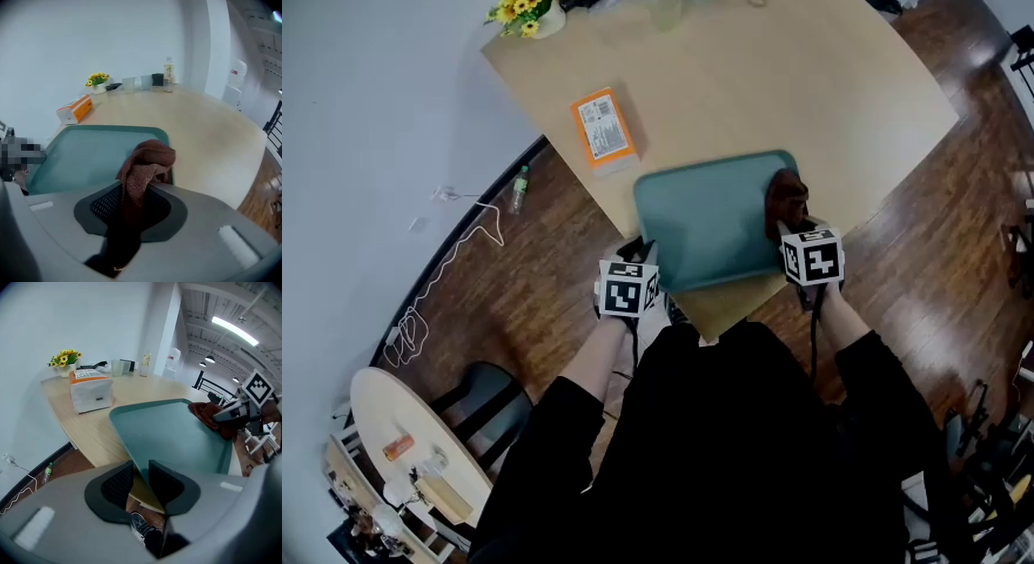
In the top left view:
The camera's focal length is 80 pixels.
What is the depth value of the spot at 205,121? Round it. Reply in plain English.
About 0.25 meters.

Quick sanity check: the spot at 67,81 more than 0.2 meters out from the camera?
Yes

Estimate the distance from the camera to the spot at 64,114. Round it. Reply in plain English.
The depth is 0.24 meters.

Depth estimate for the spot at 142,115, please. Round it. Reply in plain English.
0.28 meters.

Identify whichever of the spot at 124,132 and the spot at 113,187 lies farther from the camera. Reply in plain English.
I think the spot at 124,132.

The spot at 132,96 is how far from the camera? Round it. Reply in plain English.
Looks like 0.45 meters.

